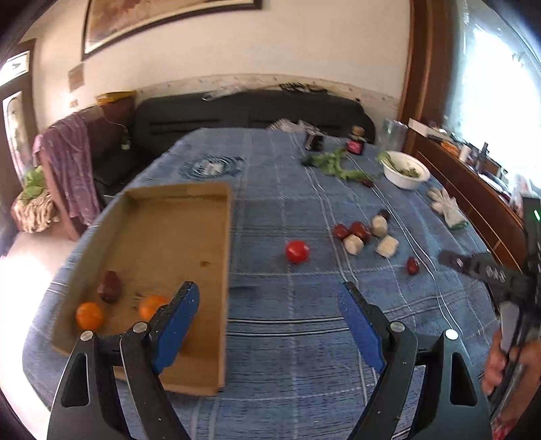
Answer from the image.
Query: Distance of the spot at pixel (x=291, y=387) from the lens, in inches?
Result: 5.9 in
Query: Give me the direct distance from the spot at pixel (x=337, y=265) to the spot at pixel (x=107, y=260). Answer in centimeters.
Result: 33.2 cm
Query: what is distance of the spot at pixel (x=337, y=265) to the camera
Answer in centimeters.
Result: 27.1 cm
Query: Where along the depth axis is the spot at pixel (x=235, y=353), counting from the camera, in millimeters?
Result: 175 mm
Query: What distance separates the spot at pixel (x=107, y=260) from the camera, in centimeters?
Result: 23.5 cm
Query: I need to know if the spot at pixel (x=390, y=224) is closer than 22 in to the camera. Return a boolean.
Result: true
